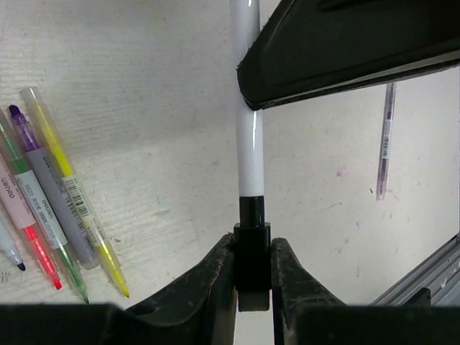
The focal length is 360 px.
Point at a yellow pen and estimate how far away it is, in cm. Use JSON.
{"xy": [40, 115], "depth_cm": 20.4}
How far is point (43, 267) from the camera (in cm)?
21.5
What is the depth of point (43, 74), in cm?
20.8
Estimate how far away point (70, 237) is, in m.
0.221
